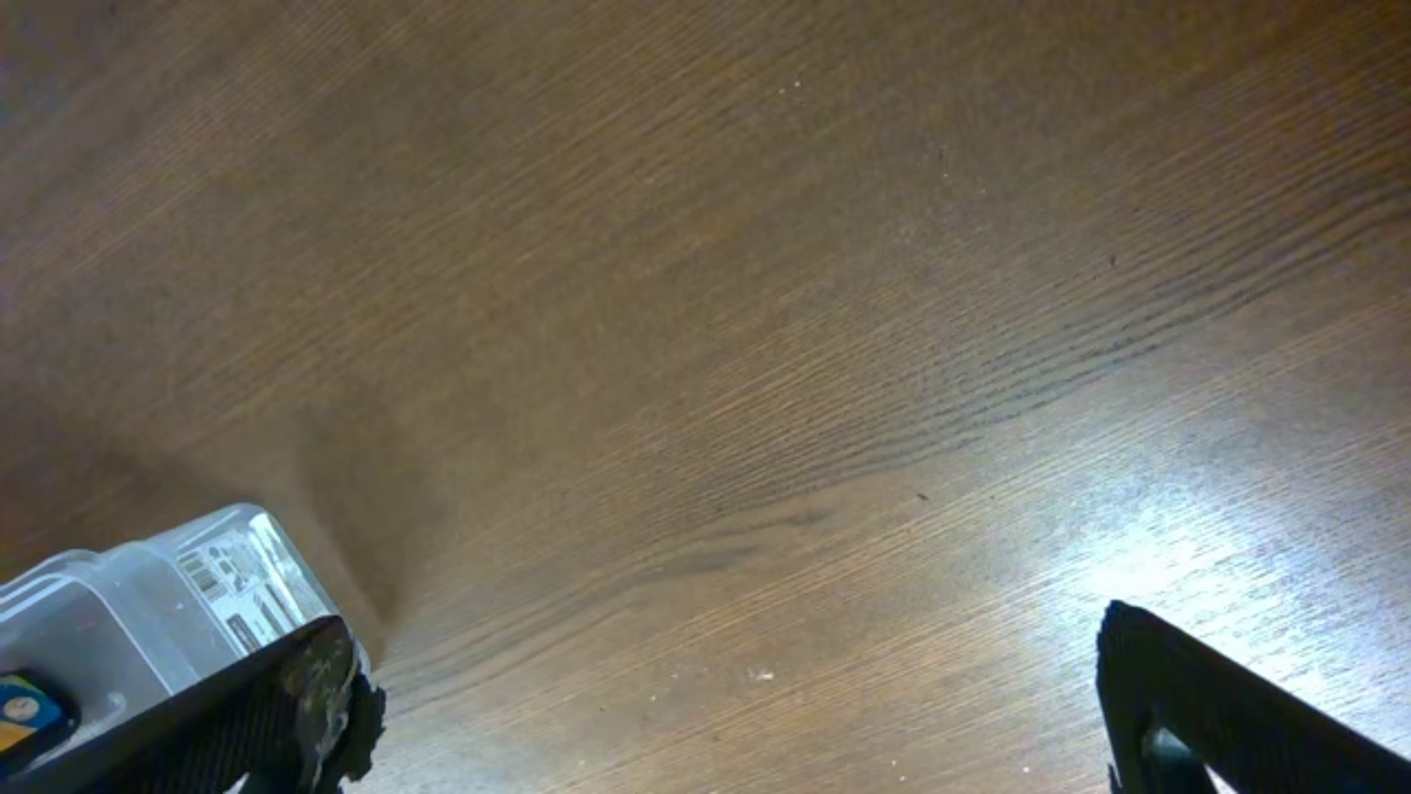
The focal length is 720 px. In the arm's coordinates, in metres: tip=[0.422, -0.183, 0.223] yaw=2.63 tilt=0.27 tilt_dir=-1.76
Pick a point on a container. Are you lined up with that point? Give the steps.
Container: pixel (128, 618)
Going straight down, the gripper lands at: (747, 386)
Error right in the picture ≈ -0.227 m
Error up in the picture ≈ -0.078 m
Picture right, in the arm's axes = (cos(yaw), sin(yaw)) = (cos(2.63), sin(2.63)) = (-0.872, 0.490)
Picture up, in the arm's axes = (-sin(yaw), cos(yaw)) = (-0.490, -0.872)
Move = error right × picture right + error up × picture up = -0.227 × (-0.872, 0.490) + (-0.078) × (-0.490, -0.872) = (0.236, -0.043) m
New position = tip + move = (0.422, -0.183) + (0.236, -0.043) = (0.658, -0.226) m
Distance to move = √(0.236² + (-0.043)²) = 0.240 m
Lined up (within 0.02 m)? 0.240 ≥ 0.02, so no
